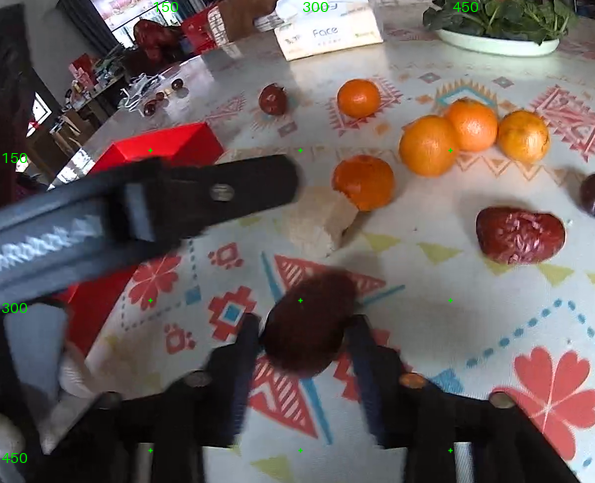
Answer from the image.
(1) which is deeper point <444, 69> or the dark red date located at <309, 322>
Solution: point <444, 69>
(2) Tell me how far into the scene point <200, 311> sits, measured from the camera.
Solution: 17.2 centimeters
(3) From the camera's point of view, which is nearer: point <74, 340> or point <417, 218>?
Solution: point <417, 218>
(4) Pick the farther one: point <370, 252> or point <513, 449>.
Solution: point <370, 252>
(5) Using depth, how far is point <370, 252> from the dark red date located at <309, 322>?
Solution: 5.9 centimeters
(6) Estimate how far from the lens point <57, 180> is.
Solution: 64.2 centimeters
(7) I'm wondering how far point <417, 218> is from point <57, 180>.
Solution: 89.5 centimeters
